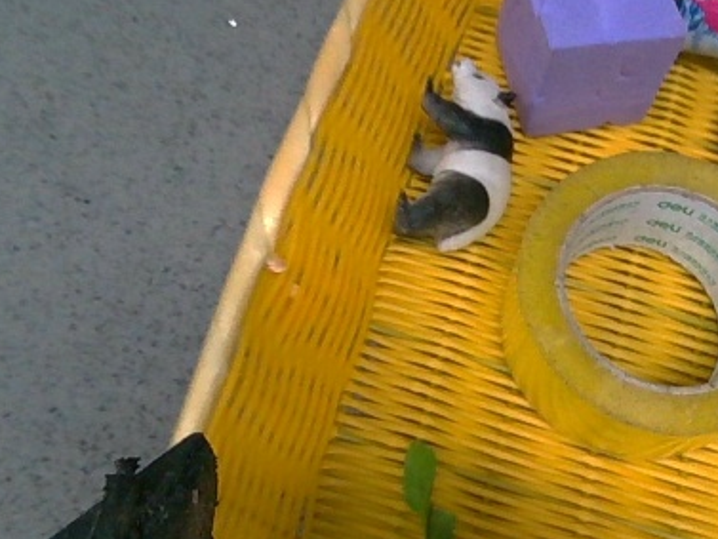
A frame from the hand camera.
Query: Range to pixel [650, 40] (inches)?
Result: roughly 11.5 in
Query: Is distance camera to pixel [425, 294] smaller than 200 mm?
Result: no
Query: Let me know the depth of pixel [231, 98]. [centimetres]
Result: roughly 37.3 cm
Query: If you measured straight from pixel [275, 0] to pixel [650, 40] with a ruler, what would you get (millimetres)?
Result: roughly 192 mm
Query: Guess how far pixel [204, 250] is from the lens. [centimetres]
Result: roughly 34.0 cm
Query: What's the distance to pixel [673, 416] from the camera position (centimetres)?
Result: roughly 24.0 cm
